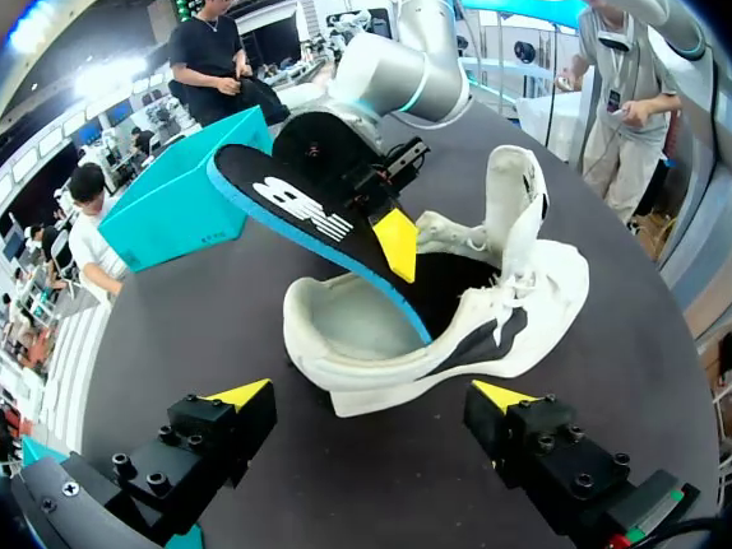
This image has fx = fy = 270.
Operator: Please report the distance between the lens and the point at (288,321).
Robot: 158mm
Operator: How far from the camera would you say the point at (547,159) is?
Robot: 433mm
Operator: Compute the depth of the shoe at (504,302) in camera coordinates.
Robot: 160mm
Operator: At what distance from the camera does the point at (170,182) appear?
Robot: 301mm
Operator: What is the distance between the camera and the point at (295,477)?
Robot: 179mm
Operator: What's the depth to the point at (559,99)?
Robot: 1321mm
